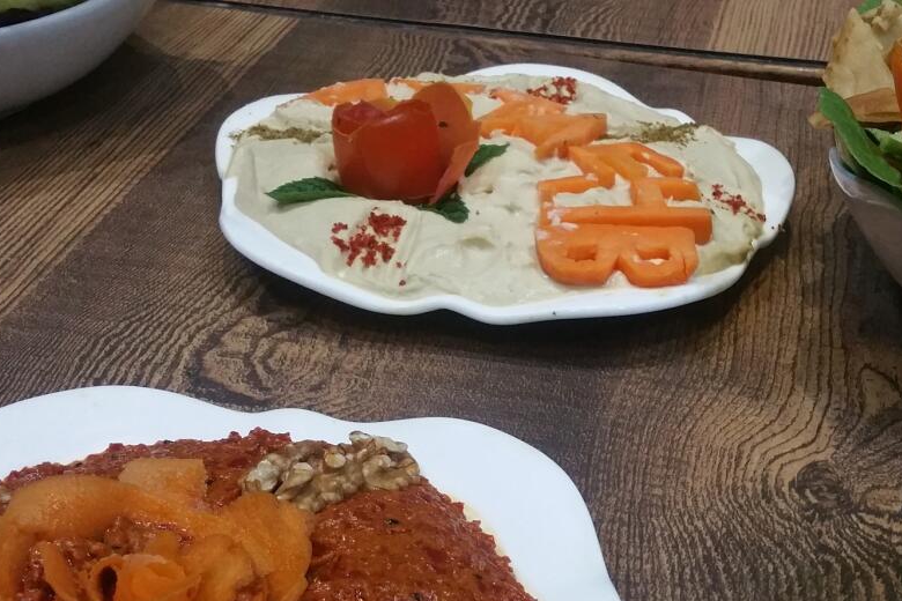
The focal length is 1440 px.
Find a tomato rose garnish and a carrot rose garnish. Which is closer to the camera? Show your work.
Tomato rose garnish: pixel (405, 145), depth ≈ 53.0 cm
Carrot rose garnish: pixel (140, 574), depth ≈ 33.8 cm
Comparison: 33.8 < 53.0
Closer to the camera: carrot rose garnish
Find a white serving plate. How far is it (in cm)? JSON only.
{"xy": [478, 310], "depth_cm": 48.8}
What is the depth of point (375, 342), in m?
0.501
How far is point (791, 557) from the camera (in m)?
0.430
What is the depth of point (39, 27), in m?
0.565
